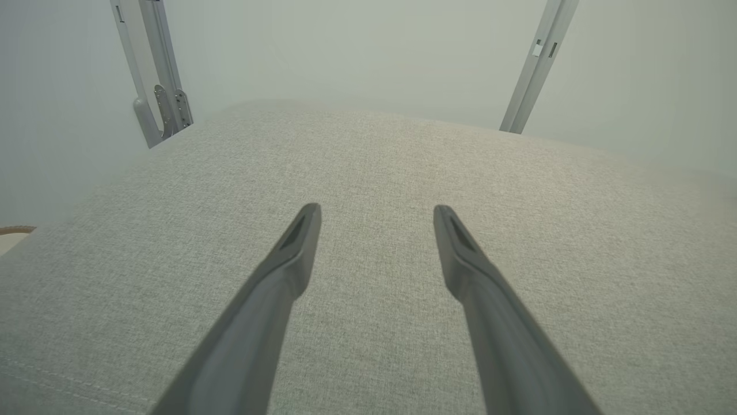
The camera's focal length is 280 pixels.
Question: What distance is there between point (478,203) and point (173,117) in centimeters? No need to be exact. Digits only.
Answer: 95

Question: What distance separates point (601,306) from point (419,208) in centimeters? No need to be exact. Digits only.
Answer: 17

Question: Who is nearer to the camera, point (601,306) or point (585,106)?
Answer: point (601,306)

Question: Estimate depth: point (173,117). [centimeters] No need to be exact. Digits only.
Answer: 86

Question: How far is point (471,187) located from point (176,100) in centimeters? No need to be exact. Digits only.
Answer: 93

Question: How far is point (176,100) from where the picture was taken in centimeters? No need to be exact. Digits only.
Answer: 85

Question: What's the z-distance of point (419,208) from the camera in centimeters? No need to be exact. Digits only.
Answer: 28

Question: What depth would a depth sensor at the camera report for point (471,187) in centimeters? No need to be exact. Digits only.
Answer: 31

